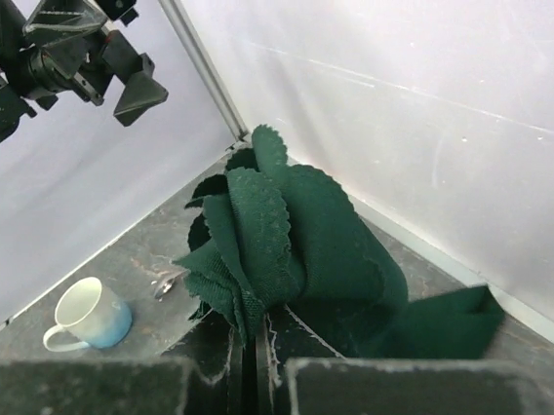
Question: In which direction, left or right, would the blue-and-white cup travel across the frame if it were brought toward the middle?
Answer: right

Question: If x were measured leftward from the right edge, which of the blue-and-white cup and the image centre would have the higher x, the centre or the object?
Answer: the object

